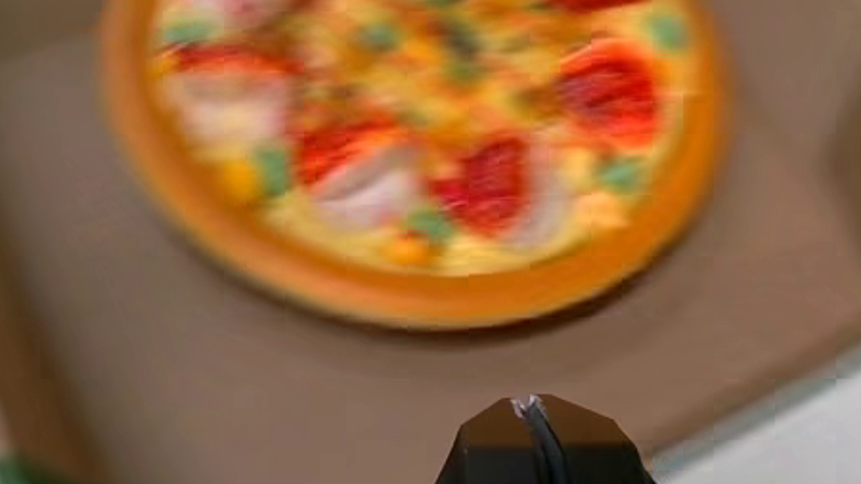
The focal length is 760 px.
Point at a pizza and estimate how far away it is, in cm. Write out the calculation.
Position in the image: (433, 81)
Endpoints: (150, 83), (699, 83)
Span in the image = 699 − 150 = 549 px
Actual span ≈ 14.4 cm
Depth = focal length × actual span / span in the image = 760 × 14.4 / 549 = 19.9 cm
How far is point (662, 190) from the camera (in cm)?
19.2
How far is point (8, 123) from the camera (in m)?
0.201
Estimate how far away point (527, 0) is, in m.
0.210
